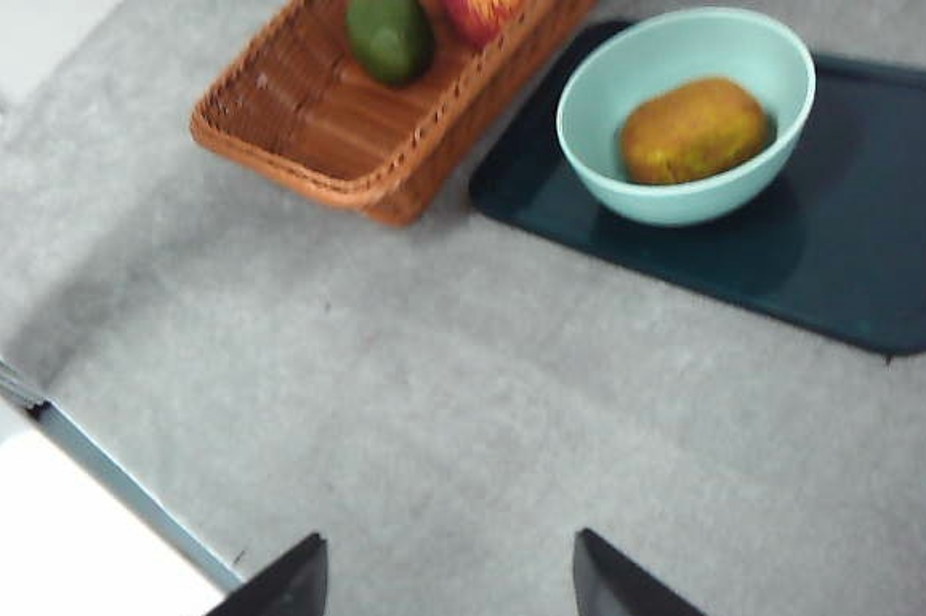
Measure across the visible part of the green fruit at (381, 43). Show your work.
True size ~ 5.5 cm
Edges: (350, 43), (431, 43)
Size in the image = 431 - 350 = 81 px
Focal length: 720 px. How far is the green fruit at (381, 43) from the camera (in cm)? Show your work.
Distance from the camera = focal length * true size / size in the image = 720 * 5.5 / 81 = 48.9 cm
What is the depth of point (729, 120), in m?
0.352
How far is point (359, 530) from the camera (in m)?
0.370
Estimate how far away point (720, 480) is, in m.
0.320
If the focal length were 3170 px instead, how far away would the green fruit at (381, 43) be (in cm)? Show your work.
Distance from the camera = focal length * true size / size in the image = 3170 * 5.5 / 81 = 215.2 cm
